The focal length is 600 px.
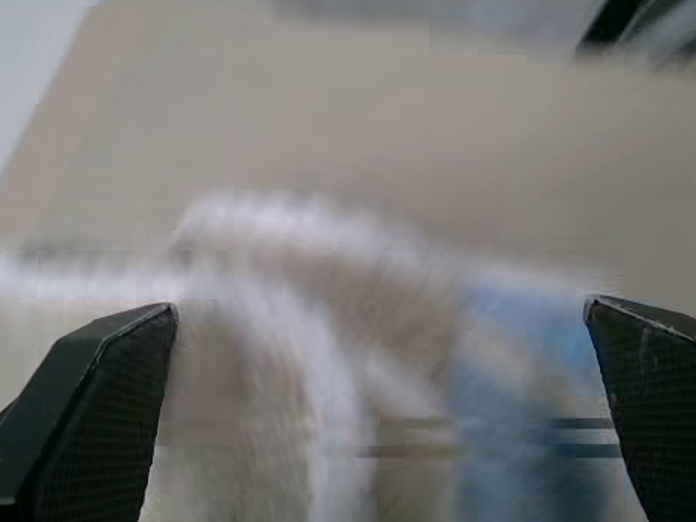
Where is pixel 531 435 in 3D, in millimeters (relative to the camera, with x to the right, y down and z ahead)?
(31, 29, 102)

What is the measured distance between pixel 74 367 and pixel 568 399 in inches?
3.05

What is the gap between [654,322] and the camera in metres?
0.085

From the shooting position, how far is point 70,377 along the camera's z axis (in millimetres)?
68

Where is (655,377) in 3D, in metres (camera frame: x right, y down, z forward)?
(0.042, 0.016, 0.083)

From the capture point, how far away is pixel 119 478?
7.4 cm

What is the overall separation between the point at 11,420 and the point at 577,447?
0.085 meters

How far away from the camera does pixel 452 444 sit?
103mm

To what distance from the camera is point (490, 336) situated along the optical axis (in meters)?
0.111

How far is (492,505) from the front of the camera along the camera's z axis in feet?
0.324

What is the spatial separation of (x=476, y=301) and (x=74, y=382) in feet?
0.243

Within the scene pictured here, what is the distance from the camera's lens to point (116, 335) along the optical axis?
7.9 centimetres

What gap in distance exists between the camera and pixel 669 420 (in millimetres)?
80

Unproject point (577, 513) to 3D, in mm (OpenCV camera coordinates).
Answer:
(37, 41, 99)

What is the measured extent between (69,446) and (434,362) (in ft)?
0.215

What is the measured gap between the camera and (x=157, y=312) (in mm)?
96

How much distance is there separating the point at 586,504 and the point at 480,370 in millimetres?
27

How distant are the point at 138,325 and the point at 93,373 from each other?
16 mm
